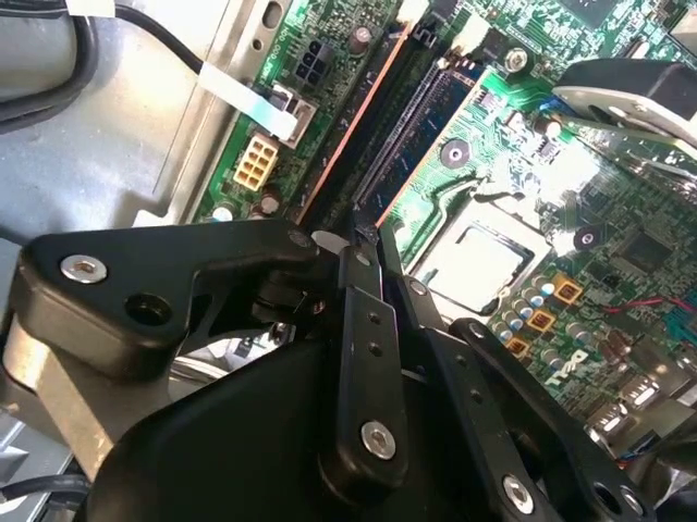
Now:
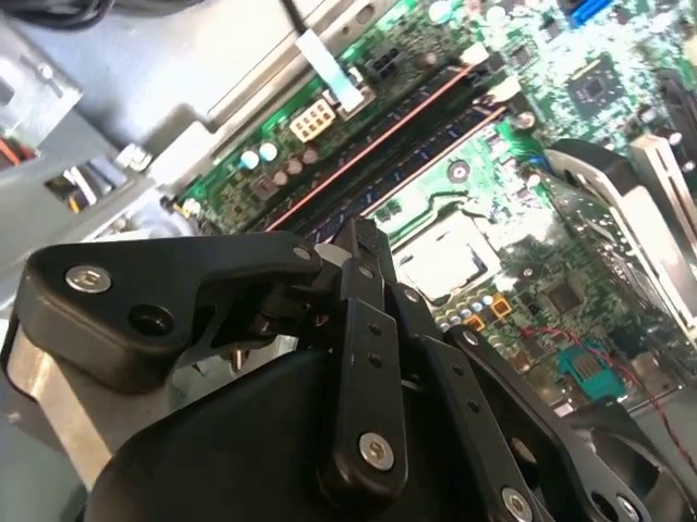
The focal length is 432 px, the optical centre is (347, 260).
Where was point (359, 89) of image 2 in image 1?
[292, 108]
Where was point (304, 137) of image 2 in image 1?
[254, 185]
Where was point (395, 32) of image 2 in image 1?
[311, 21]
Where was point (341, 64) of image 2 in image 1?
[259, 88]
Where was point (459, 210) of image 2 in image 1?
[472, 198]
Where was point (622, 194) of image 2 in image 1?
[686, 116]
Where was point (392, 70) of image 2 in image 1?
[322, 68]
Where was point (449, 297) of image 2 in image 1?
[498, 301]
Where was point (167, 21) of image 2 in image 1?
[67, 115]
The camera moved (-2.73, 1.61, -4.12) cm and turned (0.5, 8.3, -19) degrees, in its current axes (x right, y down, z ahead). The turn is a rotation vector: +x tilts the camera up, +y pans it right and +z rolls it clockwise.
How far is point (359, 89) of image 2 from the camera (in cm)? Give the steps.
Match in image 1: (292, 108)
Lens distortion: small
Corrected for the turn = (292, 108) rotated by (-0.5, -8.3, 19) degrees = (282, 89)
Shift in x = 282 - 359 = -77 px
Pixels from centre = 282 - 347 = -65 px
Depth = (focal length × move right - pixels from centre × move ahead) / shift = (432 × (-2.73) - (-65) × (-4.12)) / (-77) = (-1179.36 - 267.8) / (-77) = -1447.16 / (-77) = 18.8 cm
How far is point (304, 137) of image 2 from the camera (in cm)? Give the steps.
Match in image 1: (254, 185)
Lens distortion: small
Corrected for the turn = (254, 185) rotated by (-0.5, -8.3, 19) degrees = (218, 148)
Shift in x = 218 - 304 = -86 px
Pixels from centre = 218 - 347 = -129 px
Depth = (focal length × move right - pixels from centre × move ahead) / shift = (432 × (-2.73) - (-129) × (-4.12)) / (-86) = (-1179.36 - 531.48) / (-86) = -1710.84 / (-86) = 19.9 cm
